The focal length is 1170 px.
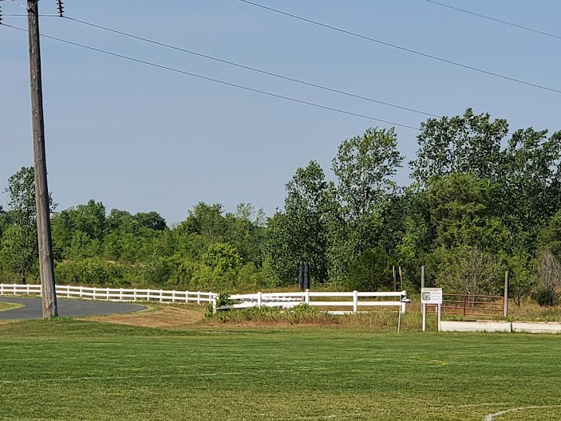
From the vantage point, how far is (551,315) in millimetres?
48395

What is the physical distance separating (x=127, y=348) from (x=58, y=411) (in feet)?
49.1

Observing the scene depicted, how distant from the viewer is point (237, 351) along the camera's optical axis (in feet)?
97.8

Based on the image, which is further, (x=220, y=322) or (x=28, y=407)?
(x=220, y=322)

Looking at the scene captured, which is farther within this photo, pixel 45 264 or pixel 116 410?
pixel 45 264

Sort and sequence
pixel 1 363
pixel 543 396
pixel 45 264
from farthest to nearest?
pixel 45 264
pixel 1 363
pixel 543 396

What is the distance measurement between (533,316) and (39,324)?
2034 centimetres

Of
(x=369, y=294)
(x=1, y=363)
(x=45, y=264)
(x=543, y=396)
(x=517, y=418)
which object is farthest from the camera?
(x=369, y=294)

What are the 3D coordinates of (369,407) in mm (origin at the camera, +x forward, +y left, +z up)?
(16535, -1261, -2813)

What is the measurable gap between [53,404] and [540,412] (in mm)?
6875

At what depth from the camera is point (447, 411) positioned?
52.5ft

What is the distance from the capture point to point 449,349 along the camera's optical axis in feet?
101

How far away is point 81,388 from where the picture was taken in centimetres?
1926

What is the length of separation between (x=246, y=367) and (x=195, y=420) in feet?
30.9

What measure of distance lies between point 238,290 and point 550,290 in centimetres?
1906

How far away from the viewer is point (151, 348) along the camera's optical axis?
103 feet

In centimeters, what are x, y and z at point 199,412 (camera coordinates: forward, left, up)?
(1578, 109, -274)

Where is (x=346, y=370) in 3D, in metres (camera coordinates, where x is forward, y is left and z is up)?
(23.56, -1.34, -3.24)

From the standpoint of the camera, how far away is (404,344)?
33.0m

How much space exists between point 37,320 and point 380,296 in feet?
52.8

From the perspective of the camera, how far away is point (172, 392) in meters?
18.7

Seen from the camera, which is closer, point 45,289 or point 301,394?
point 301,394

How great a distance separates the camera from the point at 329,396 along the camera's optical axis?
18.1 m
